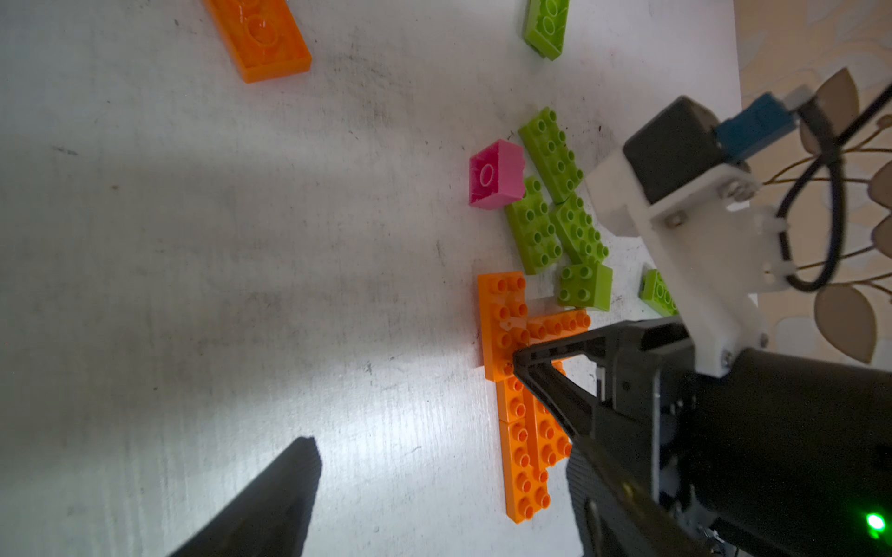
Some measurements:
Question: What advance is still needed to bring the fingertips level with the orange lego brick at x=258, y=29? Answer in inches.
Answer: approx. 4.4 in

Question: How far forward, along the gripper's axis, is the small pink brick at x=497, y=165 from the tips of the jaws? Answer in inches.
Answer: approx. 5.4 in

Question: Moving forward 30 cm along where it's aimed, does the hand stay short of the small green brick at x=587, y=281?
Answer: no

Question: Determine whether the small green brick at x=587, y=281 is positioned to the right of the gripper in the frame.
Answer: yes

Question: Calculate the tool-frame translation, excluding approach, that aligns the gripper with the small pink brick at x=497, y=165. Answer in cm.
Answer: 3.3 cm right / 6.0 cm up

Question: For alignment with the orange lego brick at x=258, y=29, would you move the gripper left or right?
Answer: left

